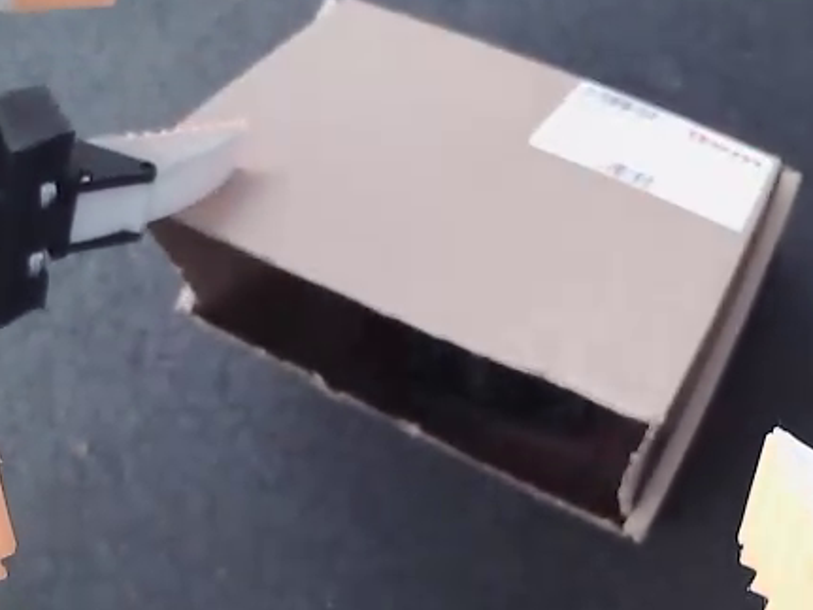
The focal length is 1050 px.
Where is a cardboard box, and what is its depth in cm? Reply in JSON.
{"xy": [512, 257], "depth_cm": 28.0}
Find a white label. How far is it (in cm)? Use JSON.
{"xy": [608, 131], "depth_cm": 31.3}
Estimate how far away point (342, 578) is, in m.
0.411
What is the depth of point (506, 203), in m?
0.293
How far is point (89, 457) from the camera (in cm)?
45.5
